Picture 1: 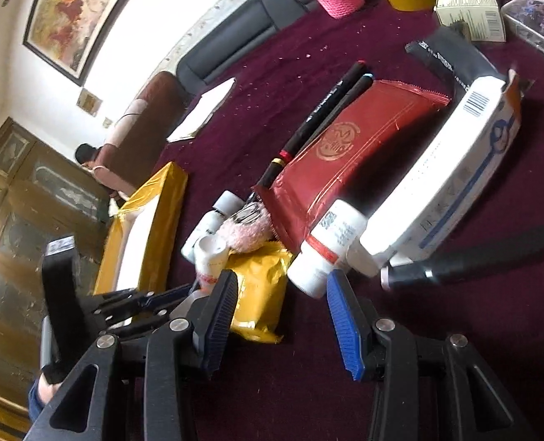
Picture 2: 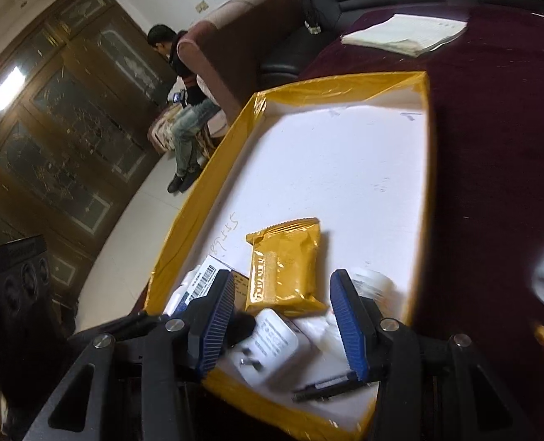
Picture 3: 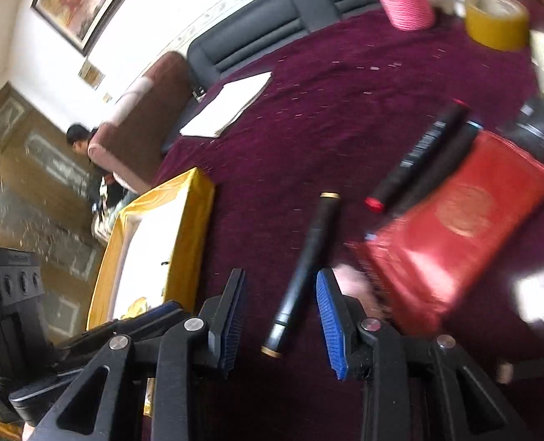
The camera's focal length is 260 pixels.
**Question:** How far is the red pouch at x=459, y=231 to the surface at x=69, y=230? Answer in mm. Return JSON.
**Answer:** {"estimate_mm": 3378}

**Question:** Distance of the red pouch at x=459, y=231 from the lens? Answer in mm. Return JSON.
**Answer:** {"estimate_mm": 127}

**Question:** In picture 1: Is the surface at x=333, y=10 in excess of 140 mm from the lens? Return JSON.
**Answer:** {"estimate": true}

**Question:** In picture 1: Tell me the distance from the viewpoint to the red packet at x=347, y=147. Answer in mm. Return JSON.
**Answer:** {"estimate_mm": 170}

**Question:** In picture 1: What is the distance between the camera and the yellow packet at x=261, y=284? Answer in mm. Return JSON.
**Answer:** {"estimate_mm": 174}

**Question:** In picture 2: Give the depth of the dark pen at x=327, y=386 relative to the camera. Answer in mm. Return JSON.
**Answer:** {"estimate_mm": 138}

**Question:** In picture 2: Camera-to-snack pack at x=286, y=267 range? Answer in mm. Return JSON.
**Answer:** {"estimate_mm": 182}

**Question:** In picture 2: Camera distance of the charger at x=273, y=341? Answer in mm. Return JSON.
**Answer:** {"estimate_mm": 155}

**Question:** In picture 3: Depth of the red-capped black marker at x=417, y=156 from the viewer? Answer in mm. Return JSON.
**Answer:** {"estimate_mm": 179}

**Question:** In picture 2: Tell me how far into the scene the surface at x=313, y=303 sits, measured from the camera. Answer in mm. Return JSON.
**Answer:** {"estimate_mm": 165}

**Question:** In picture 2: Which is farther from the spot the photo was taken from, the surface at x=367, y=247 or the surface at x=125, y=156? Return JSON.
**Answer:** {"estimate": "surface at x=125, y=156"}

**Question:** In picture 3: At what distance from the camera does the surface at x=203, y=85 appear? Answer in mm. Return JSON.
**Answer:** {"estimate_mm": 1422}

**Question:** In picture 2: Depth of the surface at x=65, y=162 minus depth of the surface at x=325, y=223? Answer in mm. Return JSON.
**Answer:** {"estimate_mm": 1849}

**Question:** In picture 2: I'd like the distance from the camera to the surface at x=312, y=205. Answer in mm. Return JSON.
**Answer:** {"estimate_mm": 230}

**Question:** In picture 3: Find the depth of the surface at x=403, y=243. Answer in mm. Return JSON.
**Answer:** {"estimate_mm": 150}

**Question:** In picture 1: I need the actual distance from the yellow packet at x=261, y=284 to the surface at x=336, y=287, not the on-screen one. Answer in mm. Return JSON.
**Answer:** {"estimate_mm": 81}

